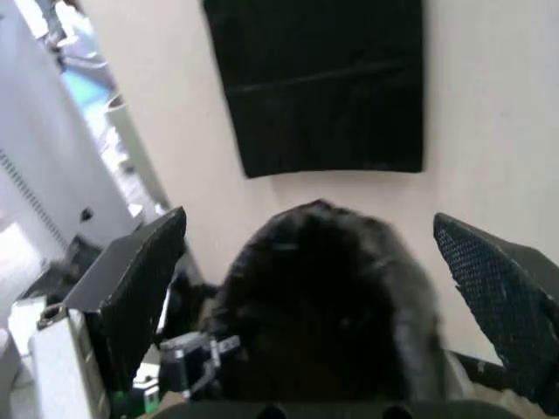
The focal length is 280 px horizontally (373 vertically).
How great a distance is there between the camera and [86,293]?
7.4 cm

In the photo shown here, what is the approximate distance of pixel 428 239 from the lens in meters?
0.474

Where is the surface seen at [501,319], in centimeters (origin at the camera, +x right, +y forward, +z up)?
(6.8, 8.3, -2.4)

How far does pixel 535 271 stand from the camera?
75 mm

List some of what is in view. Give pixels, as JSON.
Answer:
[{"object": "bag", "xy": [324, 298]}]

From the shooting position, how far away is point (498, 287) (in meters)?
0.083

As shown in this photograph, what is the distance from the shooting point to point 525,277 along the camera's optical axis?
74mm

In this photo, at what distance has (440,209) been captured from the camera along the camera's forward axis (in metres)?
0.435

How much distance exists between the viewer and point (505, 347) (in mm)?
82

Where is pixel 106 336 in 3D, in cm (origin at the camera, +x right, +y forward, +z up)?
(-4.3, 7.0, -2.4)

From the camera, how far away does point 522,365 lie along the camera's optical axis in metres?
0.077
